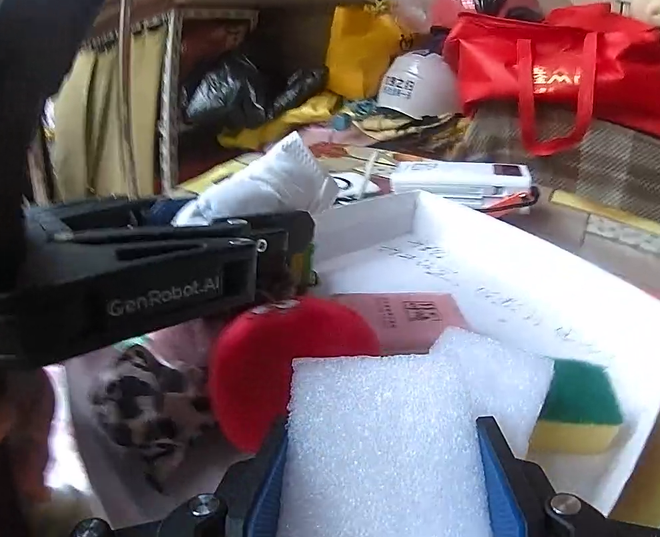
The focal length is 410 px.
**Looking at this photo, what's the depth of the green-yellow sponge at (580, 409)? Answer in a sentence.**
The camera is separated from the green-yellow sponge at (580, 409) by 14.8 cm.

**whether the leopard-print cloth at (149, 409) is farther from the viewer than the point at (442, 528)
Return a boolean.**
true

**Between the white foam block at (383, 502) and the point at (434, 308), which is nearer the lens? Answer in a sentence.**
From the camera's viewpoint, the closer of the point at (434, 308) and the white foam block at (383, 502) is the white foam block at (383, 502).

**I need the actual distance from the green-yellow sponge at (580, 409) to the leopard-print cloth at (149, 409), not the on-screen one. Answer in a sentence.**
The green-yellow sponge at (580, 409) and the leopard-print cloth at (149, 409) sit about 17.7 cm from each other.

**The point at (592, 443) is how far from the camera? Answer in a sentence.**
The z-distance from the camera to the point at (592, 443) is 14.4 cm.

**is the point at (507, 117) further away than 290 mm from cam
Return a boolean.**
true

